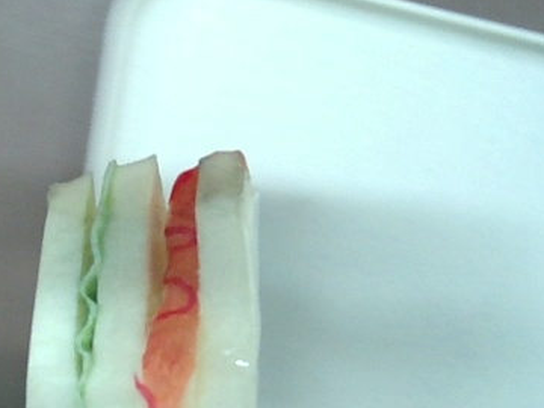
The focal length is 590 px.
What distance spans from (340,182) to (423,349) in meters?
0.09

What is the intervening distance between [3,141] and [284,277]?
0.448 ft

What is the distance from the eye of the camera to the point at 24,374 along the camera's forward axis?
255mm

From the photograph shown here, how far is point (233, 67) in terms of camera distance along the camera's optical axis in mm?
249

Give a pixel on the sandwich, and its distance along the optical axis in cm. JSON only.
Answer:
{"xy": [148, 370], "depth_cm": 10.9}

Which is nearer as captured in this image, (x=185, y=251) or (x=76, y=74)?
(x=185, y=251)

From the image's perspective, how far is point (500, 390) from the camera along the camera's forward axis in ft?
0.98

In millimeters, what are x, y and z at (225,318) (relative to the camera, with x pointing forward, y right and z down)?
(119, -10, 24)

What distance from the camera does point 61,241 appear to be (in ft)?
0.44

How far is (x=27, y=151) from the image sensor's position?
244 millimetres

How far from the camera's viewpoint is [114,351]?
11.2cm

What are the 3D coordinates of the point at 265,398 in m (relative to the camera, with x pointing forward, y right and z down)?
(0.278, -0.003, 0.094)

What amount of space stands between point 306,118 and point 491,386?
0.16m

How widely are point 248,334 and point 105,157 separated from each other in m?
0.15

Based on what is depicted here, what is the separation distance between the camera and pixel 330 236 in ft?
0.88

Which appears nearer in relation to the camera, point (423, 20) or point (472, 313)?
point (423, 20)

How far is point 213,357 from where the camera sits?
0.11m

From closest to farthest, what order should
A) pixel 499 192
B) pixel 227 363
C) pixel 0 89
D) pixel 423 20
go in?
pixel 227 363
pixel 0 89
pixel 423 20
pixel 499 192
